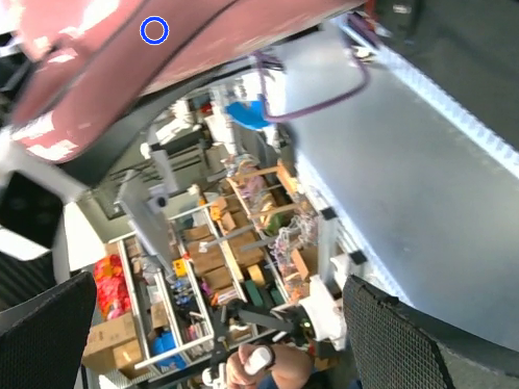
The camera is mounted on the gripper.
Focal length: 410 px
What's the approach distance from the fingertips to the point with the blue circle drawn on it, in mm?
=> 23 millimetres
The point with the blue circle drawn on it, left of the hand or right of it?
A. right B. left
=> B. left
